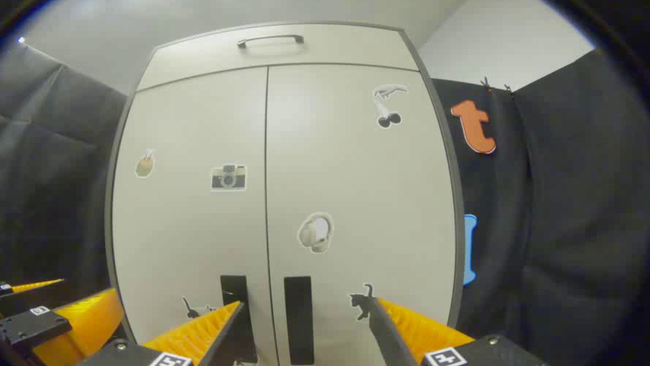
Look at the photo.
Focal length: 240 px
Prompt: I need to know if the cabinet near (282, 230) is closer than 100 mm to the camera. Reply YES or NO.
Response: NO

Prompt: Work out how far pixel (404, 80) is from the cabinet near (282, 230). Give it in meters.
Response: Roughly 0.335 m.

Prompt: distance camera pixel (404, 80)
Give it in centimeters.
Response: That's 35.2 cm.

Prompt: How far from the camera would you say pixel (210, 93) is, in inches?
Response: I'd estimate 12.5 in.

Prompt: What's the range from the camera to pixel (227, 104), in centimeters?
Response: Maybe 31.2 cm.

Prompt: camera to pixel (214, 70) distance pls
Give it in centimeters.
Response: Maybe 33.4 cm.

